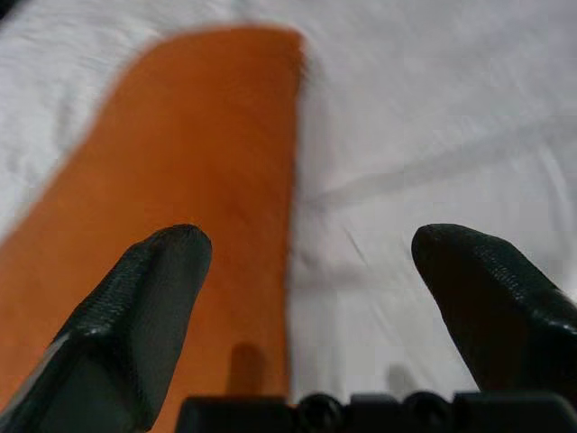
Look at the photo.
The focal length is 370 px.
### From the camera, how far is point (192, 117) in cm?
28.8 cm

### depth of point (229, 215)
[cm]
23.5 cm

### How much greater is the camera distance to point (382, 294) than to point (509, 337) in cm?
16.6 cm

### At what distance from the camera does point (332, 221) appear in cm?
28.1 cm

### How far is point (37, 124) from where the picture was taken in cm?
58.1 cm

